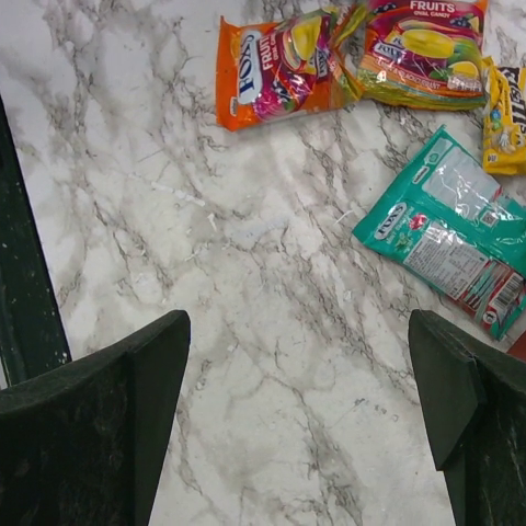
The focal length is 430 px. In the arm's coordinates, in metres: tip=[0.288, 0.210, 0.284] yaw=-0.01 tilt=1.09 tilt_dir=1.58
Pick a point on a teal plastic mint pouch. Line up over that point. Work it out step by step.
Teal plastic mint pouch: at (483, 247)
Going straight down, the gripper lands at: (318, 343)
Error right in the picture ≈ 0.150 m
Error up in the picture ≈ 0.082 m
Picture right, in the arm's axes = (cos(yaw), sin(yaw)) = (cos(-0.01), sin(-0.01)) = (1.000, -0.010)
Picture up, in the arm's axes = (-sin(yaw), cos(yaw)) = (0.010, 1.000)
Move = error right × picture right + error up × picture up = 0.150 × (1.000, -0.010) + 0.082 × (0.010, 1.000) = (0.151, 0.081) m
New position = tip + move = (0.288, 0.210) + (0.151, 0.081) = (0.439, 0.291) m
Length of the move = √(0.151² + 0.081²) = 0.171 m
Already lined up (within 0.02 m)? 0.171 ≥ 0.02, so no
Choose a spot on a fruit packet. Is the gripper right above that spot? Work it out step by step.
Fruit packet: at (422, 60)
Going straight down, the gripper lands at: (318, 343)
Error right in the picture ≈ 0.107 m
Error up in the picture ≈ 0.271 m
Picture right, in the arm's axes = (cos(yaw), sin(yaw)) = (cos(-0.01), sin(-0.01)) = (1.000, -0.010)
Picture up, in the arm's axes = (-sin(yaw), cos(yaw)) = (0.010, 1.000)
Move = error right × picture right + error up × picture up = 0.107 × (1.000, -0.010) + 0.271 × (0.010, 1.000) = (0.110, 0.270) m
New position = tip + move = (0.288, 0.210) + (0.110, 0.270) = (0.398, 0.480) m
Length of the move = √(0.110² + 0.270²) = 0.292 m
Lined up (within 0.02 m)? 0.292 ≥ 0.02, so no
